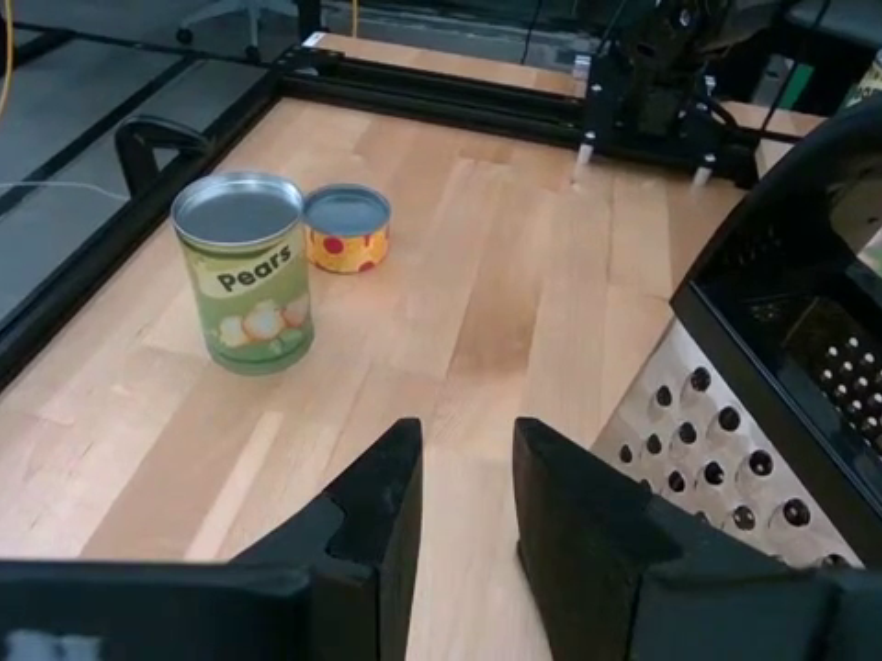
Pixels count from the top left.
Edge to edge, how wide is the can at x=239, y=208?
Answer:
Around 0.058 meters
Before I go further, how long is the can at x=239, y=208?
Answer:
Around 0.114 meters
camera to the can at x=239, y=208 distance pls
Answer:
Around 0.310 meters
